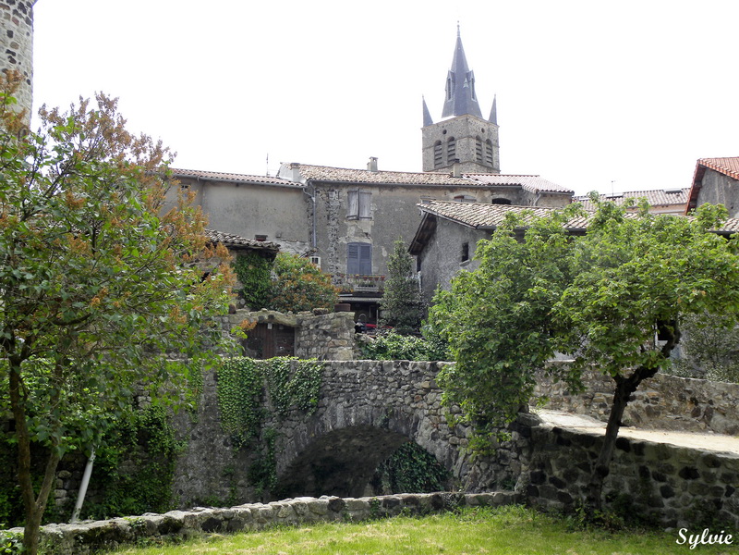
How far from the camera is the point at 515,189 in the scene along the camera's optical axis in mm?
35562

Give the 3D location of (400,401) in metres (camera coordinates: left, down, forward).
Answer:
(-0.59, 2.38, 13.01)

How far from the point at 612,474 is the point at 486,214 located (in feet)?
50.6

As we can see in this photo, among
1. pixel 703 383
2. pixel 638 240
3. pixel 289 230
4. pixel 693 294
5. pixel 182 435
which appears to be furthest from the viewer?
pixel 289 230

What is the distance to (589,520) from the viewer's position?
29.8 ft

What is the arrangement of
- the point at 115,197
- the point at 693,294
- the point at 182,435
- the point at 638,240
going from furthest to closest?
the point at 182,435
the point at 638,240
the point at 693,294
the point at 115,197

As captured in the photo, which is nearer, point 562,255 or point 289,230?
point 562,255

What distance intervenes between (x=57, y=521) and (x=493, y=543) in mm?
8610

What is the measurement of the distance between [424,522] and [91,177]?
21.5ft

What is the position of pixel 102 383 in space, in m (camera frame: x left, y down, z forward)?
(2.20, 0.87, 5.60)

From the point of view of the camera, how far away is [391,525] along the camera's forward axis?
9.45 meters

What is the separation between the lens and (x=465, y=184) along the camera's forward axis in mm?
35031

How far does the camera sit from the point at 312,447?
49.4 feet

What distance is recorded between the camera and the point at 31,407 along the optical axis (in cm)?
646

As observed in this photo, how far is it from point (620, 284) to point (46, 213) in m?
6.29

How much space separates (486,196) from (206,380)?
75.0ft

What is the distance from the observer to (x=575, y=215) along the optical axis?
10.2 metres

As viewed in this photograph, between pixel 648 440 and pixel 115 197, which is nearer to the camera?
pixel 115 197

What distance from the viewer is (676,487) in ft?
28.1

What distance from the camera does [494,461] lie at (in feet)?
36.8

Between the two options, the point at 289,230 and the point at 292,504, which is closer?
the point at 292,504

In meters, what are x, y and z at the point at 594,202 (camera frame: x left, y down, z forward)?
(-3.43, -1.15, 10.38)

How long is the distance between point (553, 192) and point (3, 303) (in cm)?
2949
